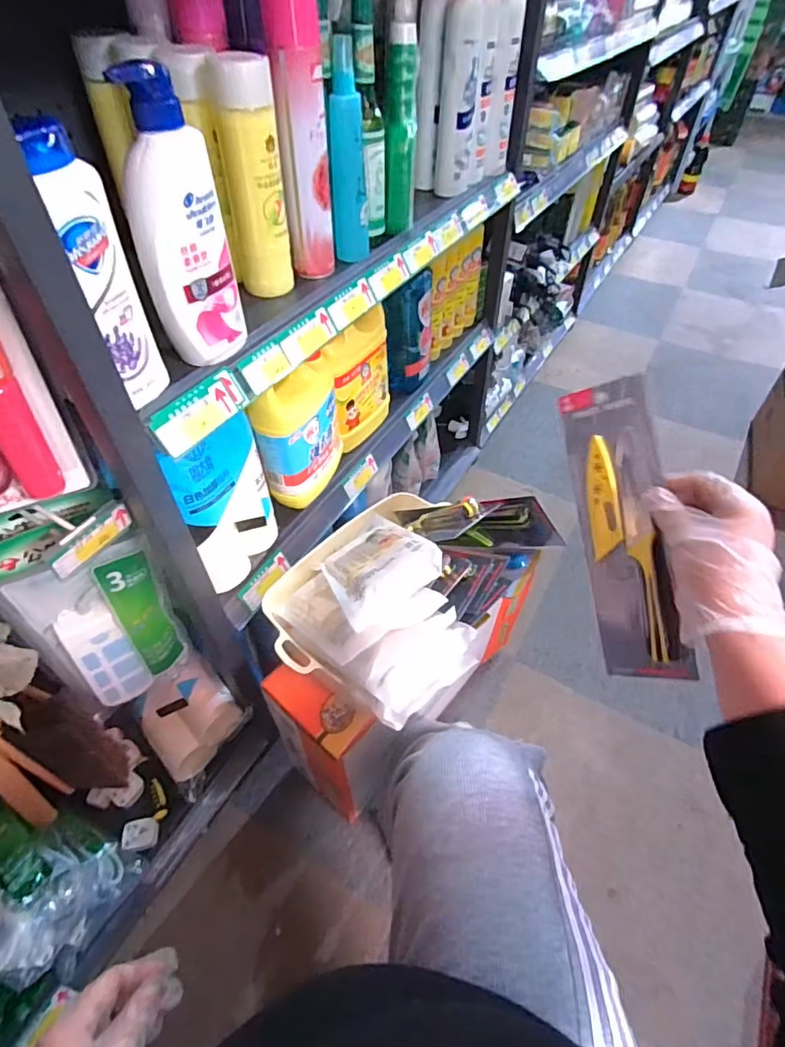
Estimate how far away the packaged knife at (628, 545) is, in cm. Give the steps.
Edges: (600, 383), (653, 678)
Physical span across the view ≈ 26.9 cm
Span in pixels = √((653 − 600)² + (678 − 383)²) = 300 px
Focal length ≈ 520 px
Depth = focal length × physical span ÷ span in pixels = 520 × 26.9 ÷ 300 = 46.6 cm
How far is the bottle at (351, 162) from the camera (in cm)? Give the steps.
Edges: (338, 34), (353, 262)
Physical span across the view ≈ 26.6 cm
Span in pixels = √((353 − 338)² + (262 − 34)²) = 228 px
Depth = focal length × physical span ÷ span in pixels = 520 × 26.6 ÷ 228 = 60.7 cm
